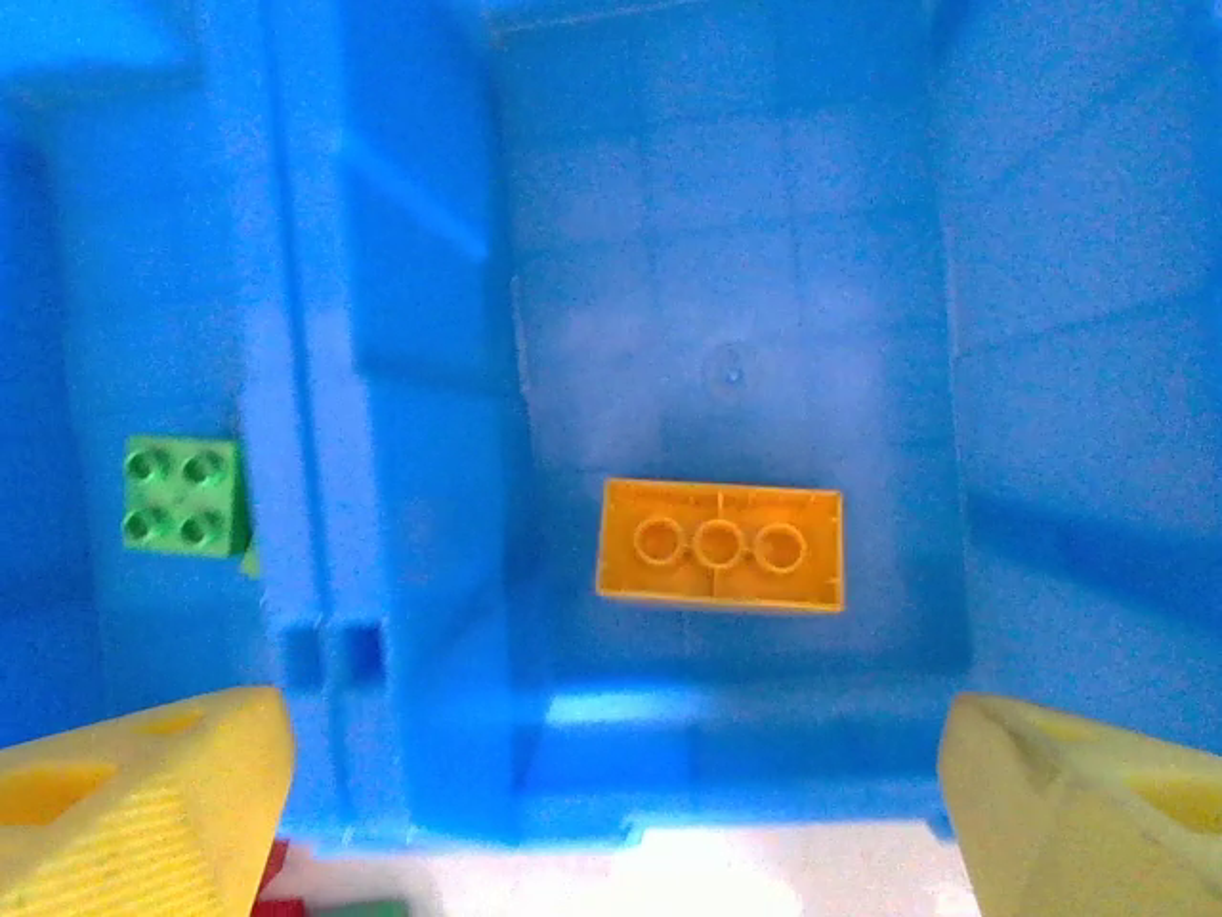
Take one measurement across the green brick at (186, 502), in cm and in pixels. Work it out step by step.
True size ≈ 3.0 cm
Edges: (186, 440), (186, 553)
Size in the image = 553 - 440 = 113 px
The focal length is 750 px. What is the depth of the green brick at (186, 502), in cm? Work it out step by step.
Distance = focal length · true size / size in the image = 750 · 3.0 / 113 = 19.9 cm
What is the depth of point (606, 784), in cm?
18.4
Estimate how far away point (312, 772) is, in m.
0.12
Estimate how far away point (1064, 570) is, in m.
0.17
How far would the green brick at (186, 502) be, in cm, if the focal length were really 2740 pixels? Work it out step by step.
Distance = focal length · true size / size in the image = 2740 · 3.0 / 113 = 72.7 cm
